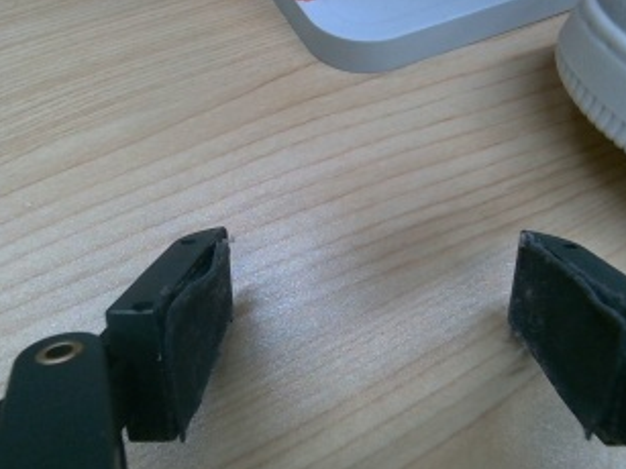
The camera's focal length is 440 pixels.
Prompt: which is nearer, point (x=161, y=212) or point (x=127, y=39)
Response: point (x=161, y=212)

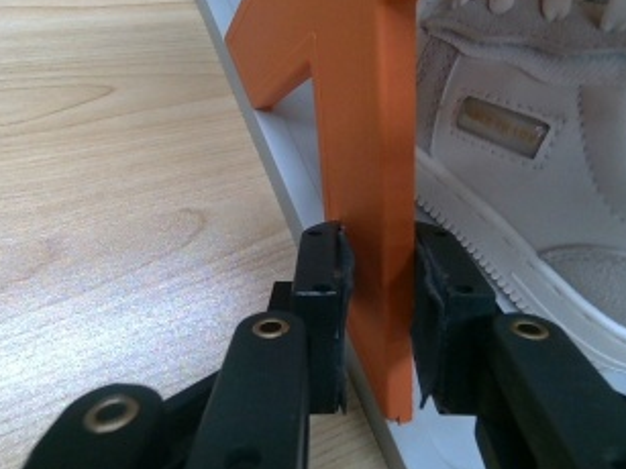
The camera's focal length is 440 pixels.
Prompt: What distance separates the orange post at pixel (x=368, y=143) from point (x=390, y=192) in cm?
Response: about 0.9 cm

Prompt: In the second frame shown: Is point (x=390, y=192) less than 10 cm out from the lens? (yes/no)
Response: yes

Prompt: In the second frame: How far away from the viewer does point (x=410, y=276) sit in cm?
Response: about 7.9 cm

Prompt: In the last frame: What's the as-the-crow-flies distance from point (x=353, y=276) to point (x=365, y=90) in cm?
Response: about 3.9 cm

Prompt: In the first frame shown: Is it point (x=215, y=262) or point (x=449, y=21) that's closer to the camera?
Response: point (x=215, y=262)

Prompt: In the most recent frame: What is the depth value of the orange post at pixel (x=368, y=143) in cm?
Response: about 7.1 cm

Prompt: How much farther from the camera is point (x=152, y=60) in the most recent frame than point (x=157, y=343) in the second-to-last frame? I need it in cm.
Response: 10.9 cm

